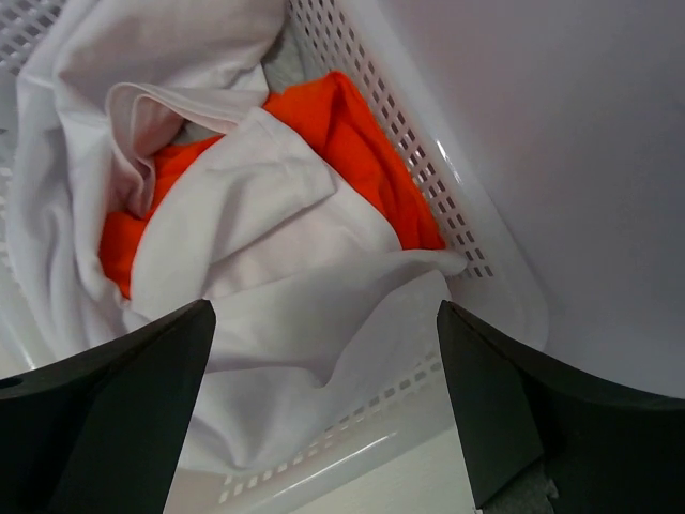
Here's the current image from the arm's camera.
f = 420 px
From the camera's viewpoint, the farther of pixel (x=82, y=44) and pixel (x=217, y=84) is pixel (x=217, y=84).
The vector from pixel (x=257, y=153) to pixel (x=82, y=44) has a length of 11.1 centimetres.
From the lens, pixel (x=137, y=56) is about 24.6 centimetres away.
Weighing pixel (x=194, y=196) against pixel (x=207, y=29) for camera distance, the nearer is pixel (x=194, y=196).
Looking through the camera, pixel (x=375, y=169) is about 23.2 centimetres away.
